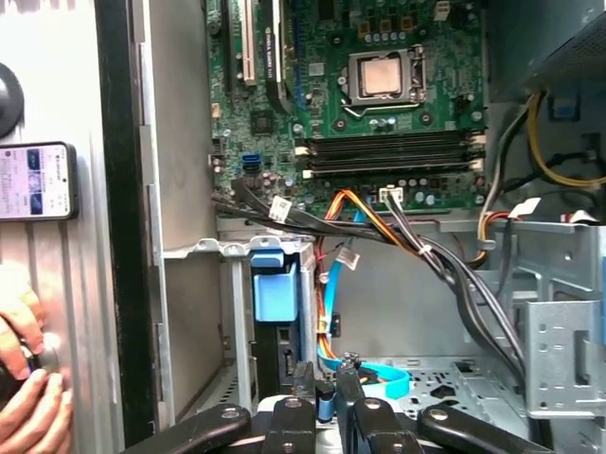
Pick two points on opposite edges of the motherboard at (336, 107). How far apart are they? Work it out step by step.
Actual span ≈ 24.2 cm
Edge pixels: (211, 107), (483, 107)
Span in the image = 483 − 211 = 272 px
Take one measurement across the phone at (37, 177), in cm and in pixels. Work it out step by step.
Actual span ≈ 7.7 cm
Edge pixels: (37, 144), (39, 220)
Span in the image = √((39 − 37)² + (220 − 144)²) = 76 px
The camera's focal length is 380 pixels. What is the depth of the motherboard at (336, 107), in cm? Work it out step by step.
Depth = focal length × actual span ÷ span in the image = 380 × 24.2 ÷ 272 = 33.8 cm
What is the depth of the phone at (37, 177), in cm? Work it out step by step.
Depth = focal length × actual span ÷ span in the image = 380 × 7.7 ÷ 76 = 38.5 cm
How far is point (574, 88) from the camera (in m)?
0.319
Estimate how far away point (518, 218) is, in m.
0.262
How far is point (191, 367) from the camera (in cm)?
28.1
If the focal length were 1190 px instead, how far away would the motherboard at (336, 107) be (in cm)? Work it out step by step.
Depth = focal length × actual span ÷ span in the image = 1190 × 24.2 ÷ 272 = 105.9 cm
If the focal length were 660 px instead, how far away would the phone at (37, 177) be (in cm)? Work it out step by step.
Depth = focal length × actual span ÷ span in the image = 660 × 7.7 ÷ 76 = 66.9 cm
